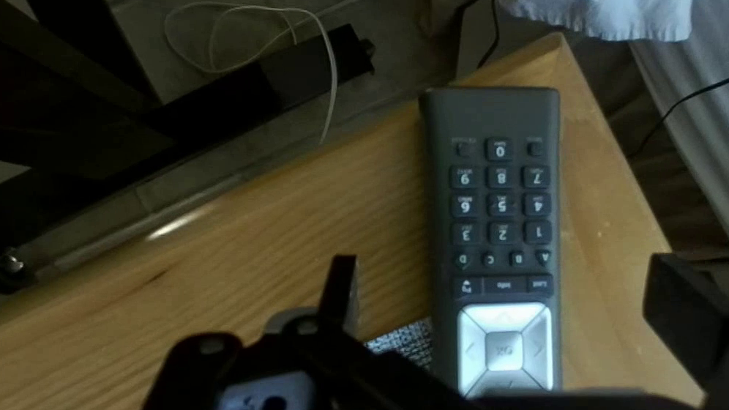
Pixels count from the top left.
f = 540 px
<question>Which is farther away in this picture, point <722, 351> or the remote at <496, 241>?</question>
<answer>The remote at <496, 241>.</answer>
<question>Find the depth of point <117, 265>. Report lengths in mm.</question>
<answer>206mm.</answer>
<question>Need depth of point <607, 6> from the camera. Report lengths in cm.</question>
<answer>41.3cm.</answer>
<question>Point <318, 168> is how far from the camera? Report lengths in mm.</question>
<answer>211mm.</answer>
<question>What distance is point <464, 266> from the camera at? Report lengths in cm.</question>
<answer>18.5cm.</answer>
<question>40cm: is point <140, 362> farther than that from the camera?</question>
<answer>No.</answer>
